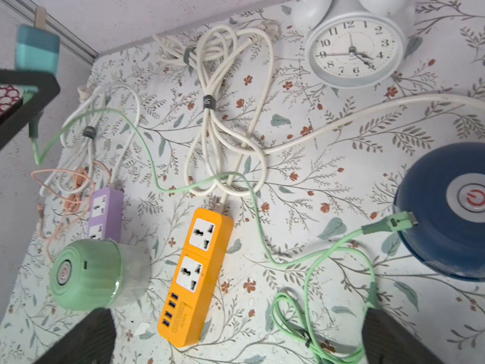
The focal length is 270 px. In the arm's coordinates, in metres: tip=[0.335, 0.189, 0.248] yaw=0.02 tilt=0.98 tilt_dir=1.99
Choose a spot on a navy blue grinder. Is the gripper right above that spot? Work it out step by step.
Navy blue grinder: at (477, 211)
Where the gripper would land: (353, 309)
Error right in the picture ≈ 0.099 m
Error up in the picture ≈ 0.056 m
Picture right, in the arm's axes = (cos(yaw), sin(yaw)) = (cos(0.02), sin(0.02)) = (1.000, 0.020)
Picture up, in the arm's axes = (-sin(yaw), cos(yaw)) = (-0.020, 1.000)
Move = error right * picture right + error up * picture up = 0.099 * (1.000, 0.020) + 0.056 * (-0.020, 1.000) = (0.098, 0.058) m
Target = tip + move = (0.335, 0.189) + (0.098, 0.058) = (0.433, 0.247) m
Distance to move = sqrt(0.098^2 + 0.058^2) = 0.114 m
Lined up (within 0.02 m)? 0.114 >= 0.02, so no
